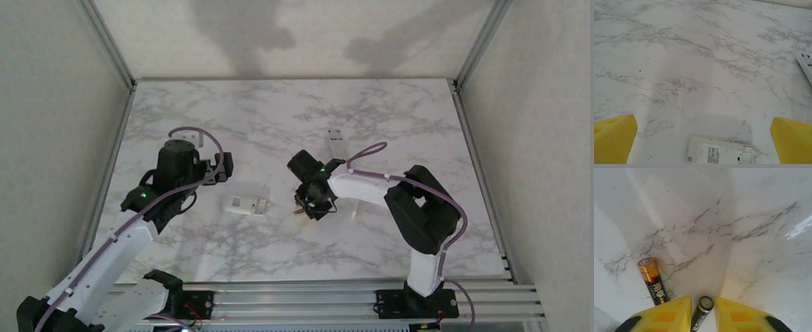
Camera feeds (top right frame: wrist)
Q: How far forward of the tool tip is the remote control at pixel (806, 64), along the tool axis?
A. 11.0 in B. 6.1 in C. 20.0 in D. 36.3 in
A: A.
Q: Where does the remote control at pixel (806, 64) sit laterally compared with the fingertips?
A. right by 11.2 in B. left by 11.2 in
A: A.
